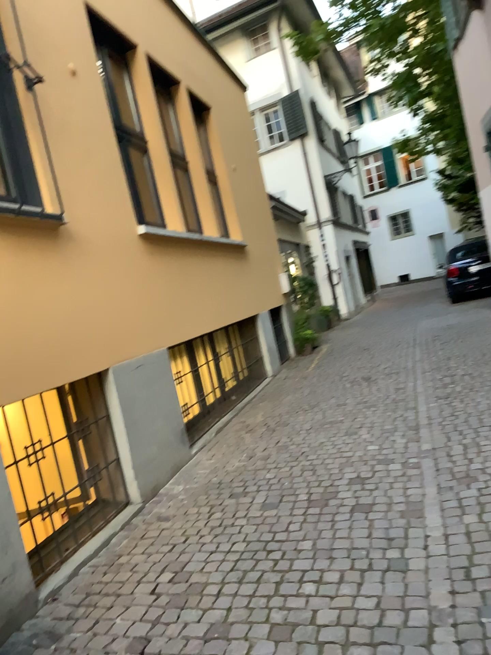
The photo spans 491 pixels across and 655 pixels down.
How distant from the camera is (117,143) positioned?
485cm

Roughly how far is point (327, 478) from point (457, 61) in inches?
105

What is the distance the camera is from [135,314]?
14.8ft

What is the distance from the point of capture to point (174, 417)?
4848 millimetres

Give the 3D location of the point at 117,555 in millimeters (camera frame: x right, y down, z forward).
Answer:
(-743, 1377, 3209)

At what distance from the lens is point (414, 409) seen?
4.90 m

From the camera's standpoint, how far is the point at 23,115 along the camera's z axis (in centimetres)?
356

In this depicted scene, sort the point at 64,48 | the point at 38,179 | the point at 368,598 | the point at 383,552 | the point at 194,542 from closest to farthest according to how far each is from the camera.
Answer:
1. the point at 368,598
2. the point at 383,552
3. the point at 194,542
4. the point at 38,179
5. the point at 64,48

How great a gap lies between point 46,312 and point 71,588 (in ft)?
5.17

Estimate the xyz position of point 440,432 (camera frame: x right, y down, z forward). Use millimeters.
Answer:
(1490, 853, 4168)

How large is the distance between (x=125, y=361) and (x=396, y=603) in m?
2.63

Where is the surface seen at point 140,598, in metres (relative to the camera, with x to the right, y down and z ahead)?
(-0.51, 1.36, 2.68)

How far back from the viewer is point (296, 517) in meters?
3.24

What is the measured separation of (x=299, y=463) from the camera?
418cm

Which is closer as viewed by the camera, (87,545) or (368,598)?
(368,598)

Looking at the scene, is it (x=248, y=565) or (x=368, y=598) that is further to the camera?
(x=248, y=565)

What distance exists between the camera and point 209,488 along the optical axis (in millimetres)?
4023

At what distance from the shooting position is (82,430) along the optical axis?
3805mm

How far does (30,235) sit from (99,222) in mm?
918

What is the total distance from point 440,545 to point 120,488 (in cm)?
228

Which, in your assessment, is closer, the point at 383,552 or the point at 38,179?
the point at 383,552

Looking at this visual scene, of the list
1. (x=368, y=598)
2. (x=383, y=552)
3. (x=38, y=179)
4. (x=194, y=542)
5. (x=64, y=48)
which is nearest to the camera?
(x=368, y=598)

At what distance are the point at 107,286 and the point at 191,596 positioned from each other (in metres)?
2.35
